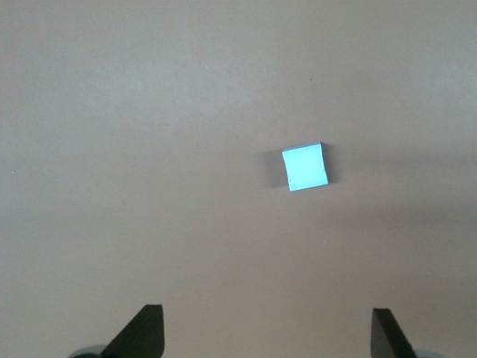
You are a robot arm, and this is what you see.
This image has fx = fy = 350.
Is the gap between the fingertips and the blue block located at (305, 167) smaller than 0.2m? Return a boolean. False
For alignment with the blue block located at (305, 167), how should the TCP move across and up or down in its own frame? 0.034m to the right, 0.070m up
